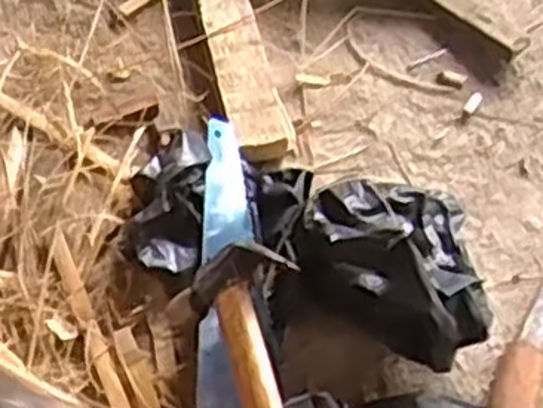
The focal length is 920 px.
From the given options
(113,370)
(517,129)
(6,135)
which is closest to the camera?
(113,370)

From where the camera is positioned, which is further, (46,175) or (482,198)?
(482,198)

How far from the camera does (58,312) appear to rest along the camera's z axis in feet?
2.574

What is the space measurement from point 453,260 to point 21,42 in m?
0.474

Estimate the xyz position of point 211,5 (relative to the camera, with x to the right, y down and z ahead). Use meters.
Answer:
(-0.062, -0.205, 0.934)

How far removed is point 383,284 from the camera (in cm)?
74.6

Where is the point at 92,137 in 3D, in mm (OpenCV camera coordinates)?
(-170, -63, 861)

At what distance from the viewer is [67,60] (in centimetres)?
91.4

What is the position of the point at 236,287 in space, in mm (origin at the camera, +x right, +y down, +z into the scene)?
(-23, 53, 588)

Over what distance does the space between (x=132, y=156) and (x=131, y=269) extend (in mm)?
123

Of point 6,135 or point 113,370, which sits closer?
point 113,370

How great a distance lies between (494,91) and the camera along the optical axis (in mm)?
969

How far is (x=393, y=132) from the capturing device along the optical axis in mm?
936

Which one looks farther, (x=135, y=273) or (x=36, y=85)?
(x=36, y=85)

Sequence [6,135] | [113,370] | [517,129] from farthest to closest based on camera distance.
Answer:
[517,129]
[6,135]
[113,370]

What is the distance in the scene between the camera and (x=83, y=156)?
85.2 centimetres

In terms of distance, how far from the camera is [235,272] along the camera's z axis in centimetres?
59.2

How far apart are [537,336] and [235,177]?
0.303m

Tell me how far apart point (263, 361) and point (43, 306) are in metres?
0.295

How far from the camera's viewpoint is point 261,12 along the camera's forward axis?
97.6cm

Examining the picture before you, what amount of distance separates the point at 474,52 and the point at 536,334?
0.991 feet

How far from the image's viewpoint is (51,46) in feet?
3.021

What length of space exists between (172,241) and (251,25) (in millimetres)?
260
